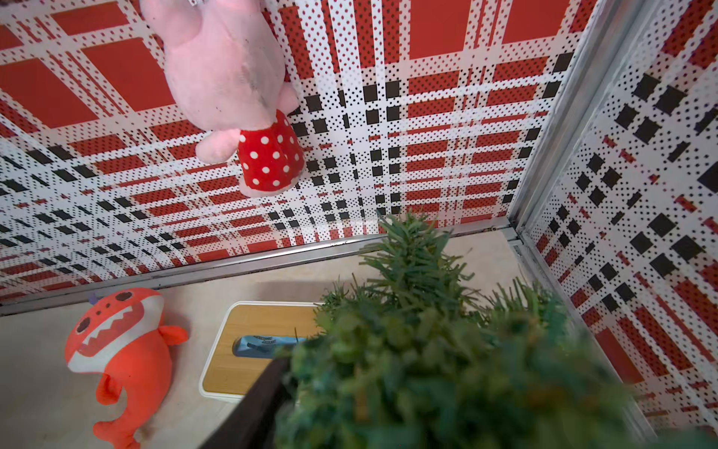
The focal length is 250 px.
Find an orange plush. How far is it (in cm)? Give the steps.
Position in the image: (118, 342)
Opposite edges: (69, 336), (169, 387)
Span in pixels = √((169 − 69)² + (387 − 336)²) = 112 px
Actual span ≈ 16.6 cm
Depth = focal length × actual span ÷ span in pixels = 250 × 16.6 ÷ 112 = 37.1 cm
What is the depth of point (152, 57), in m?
0.289
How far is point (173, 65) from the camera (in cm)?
21.4
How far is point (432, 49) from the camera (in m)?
0.314
